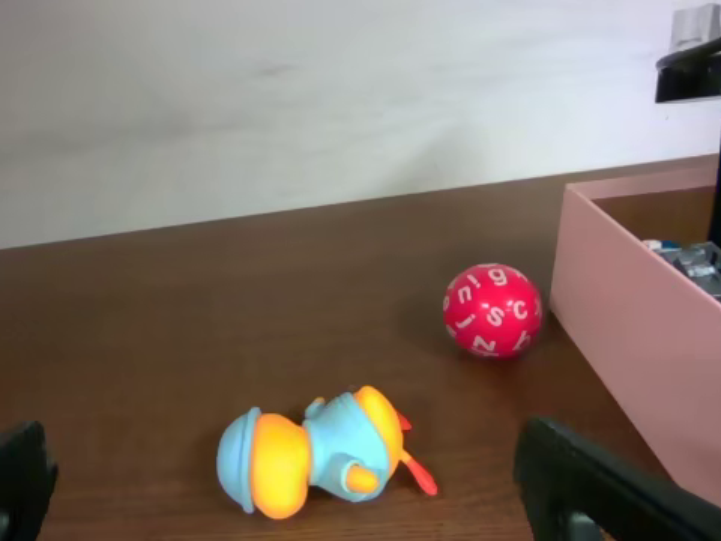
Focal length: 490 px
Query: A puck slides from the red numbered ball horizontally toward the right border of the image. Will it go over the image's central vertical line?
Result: no
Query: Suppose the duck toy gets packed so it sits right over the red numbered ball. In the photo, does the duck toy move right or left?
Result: right
